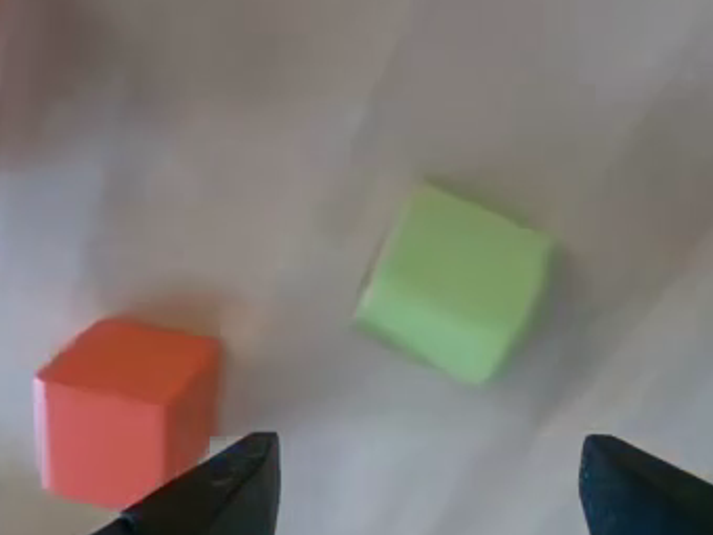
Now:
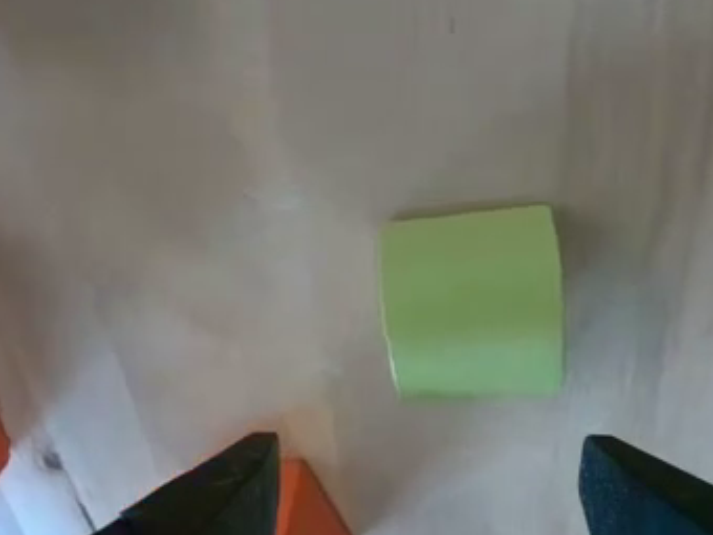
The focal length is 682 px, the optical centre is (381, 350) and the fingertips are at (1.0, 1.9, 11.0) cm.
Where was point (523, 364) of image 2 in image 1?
[468, 348]
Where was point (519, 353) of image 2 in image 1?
[470, 338]
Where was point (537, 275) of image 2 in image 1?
[513, 292]
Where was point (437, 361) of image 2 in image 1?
[405, 310]
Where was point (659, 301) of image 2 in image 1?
[582, 358]
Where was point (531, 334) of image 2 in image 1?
[487, 329]
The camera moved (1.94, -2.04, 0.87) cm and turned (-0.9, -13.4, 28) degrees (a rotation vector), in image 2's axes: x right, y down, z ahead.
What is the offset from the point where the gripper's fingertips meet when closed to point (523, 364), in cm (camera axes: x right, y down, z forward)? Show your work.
Match in image 1: (468, 348)
Lens distortion: small
Without the rotation = (468, 348) rotated by (0.9, 13.4, -28) degrees = (617, 254)
Parallax in y = 254 - 364 = -110 px
Pixels from centre = 254 - 350 = -96 px
Depth = (focal length * move down - pixels from centre * move ahead) / parallax = (682 * (-2.04) - (-96) * 0.87) / (-110) = (-1391.28 - (-83.52)) / (-110) = -1307.76 / (-110) = 11.9 cm
Right of the camera = (x - centre x) * depth / focal length = (523 - 381) * 11.9 / 682 = 2.5 cm
Down from the camera = (y - centre y) * depth / focal length = (364 - 350) * 11.9 / 682 = 0.2 cm
From the fingertips = (right, down, depth) - fingertips = (2.5, 0.2, 11.9) - (1.0, 1.9, 11.0) = (1.5, -1.7, 0.9) cm
Between the fingers? maybe
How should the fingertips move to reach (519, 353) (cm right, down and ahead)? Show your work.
Match in image 1: (470, 338)
Lens distortion: small
Without the rotation = (470, 338) rotated by (0.9, 13.4, -28) degrees = (614, 244)
Parallax in y = 244 - 353 = -109 px
Pixels from centre = 244 - 350 = -106 px
Depth = (focal length * move down - pixels from centre * move ahead) / parallax = (682 * (-2.04) - (-106) * 0.87) / (-109) = (-1391.28 - (-92.22)) / (-109) = -1299.06 / (-109) = 11.9 cm
Right of the camera = (x - centre x) * depth / focal length = (519 - 381) * 11.9 / 682 = 2.4 cm
Down from the camera = (y - centre y) * depth / focal length = (353 - 350) * 11.9 / 682 = 0.1 cm
From the fingertips = (right, down, depth) - fingertips = (2.4, 0.1, 11.9) - (1.0, 1.9, 11.0) = (1.4, -1.8, 0.9) cm
Between the fingers? no
